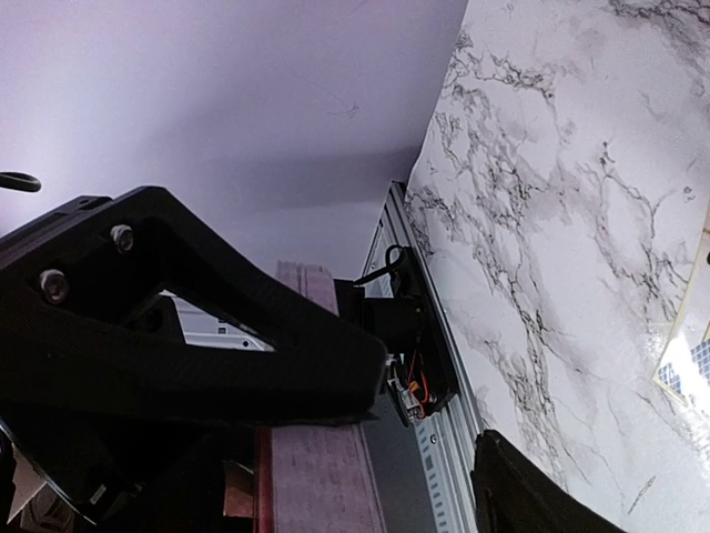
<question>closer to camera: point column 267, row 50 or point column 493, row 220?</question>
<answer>Point column 493, row 220</answer>
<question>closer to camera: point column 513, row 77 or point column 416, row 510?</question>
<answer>Point column 513, row 77</answer>
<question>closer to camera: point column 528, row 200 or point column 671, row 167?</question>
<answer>Point column 671, row 167</answer>
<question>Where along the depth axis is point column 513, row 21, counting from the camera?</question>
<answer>25.6cm</answer>
